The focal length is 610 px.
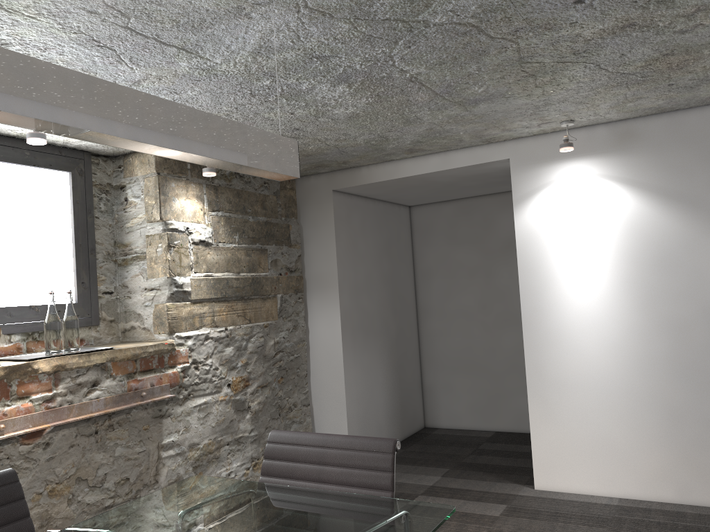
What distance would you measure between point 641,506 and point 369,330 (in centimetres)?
219

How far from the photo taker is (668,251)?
3.39m

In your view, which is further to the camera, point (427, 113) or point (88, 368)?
point (427, 113)

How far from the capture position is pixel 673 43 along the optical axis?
236cm

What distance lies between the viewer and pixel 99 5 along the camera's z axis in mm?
1770

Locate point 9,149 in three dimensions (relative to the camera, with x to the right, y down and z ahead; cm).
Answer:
(-170, -57, 302)

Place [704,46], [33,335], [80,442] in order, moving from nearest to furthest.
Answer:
[704,46] → [80,442] → [33,335]

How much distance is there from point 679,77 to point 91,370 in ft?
9.95

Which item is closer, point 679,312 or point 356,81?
point 356,81

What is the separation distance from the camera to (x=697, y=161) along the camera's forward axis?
332 cm

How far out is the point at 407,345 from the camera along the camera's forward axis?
17.6 ft

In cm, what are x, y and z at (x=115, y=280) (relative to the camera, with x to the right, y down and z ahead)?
(-137, 9, 351)

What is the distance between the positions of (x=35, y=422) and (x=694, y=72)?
3.25 m

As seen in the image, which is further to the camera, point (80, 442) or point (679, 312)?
point (679, 312)

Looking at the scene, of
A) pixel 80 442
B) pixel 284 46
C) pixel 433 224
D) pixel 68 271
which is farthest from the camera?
pixel 433 224

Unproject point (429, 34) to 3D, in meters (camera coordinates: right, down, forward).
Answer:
(0.26, -0.80, 2.13)

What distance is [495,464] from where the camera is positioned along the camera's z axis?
14.1 feet

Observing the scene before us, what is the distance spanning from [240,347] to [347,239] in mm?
1214

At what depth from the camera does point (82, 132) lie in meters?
1.21

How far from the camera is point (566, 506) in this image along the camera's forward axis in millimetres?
3436

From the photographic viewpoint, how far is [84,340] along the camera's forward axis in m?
3.32

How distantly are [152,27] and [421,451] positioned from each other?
3.76m

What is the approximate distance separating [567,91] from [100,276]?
263cm
